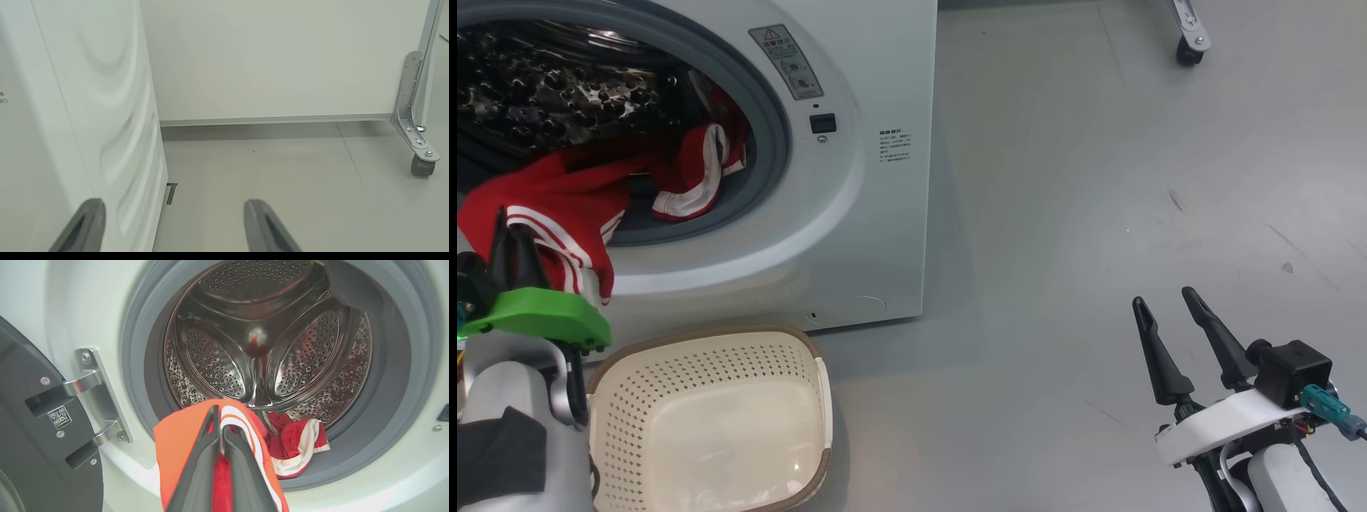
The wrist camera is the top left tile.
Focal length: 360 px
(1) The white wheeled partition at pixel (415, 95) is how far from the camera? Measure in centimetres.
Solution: About 94.4 centimetres.
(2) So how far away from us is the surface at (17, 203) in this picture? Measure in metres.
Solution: Close to 0.328 metres.
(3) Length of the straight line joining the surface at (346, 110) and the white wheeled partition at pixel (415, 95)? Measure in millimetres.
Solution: roughly 153 millimetres
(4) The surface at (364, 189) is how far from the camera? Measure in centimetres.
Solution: Somewhere near 83.3 centimetres.
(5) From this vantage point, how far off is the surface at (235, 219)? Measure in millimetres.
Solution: Depth: 749 millimetres.
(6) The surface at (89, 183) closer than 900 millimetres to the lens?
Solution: yes
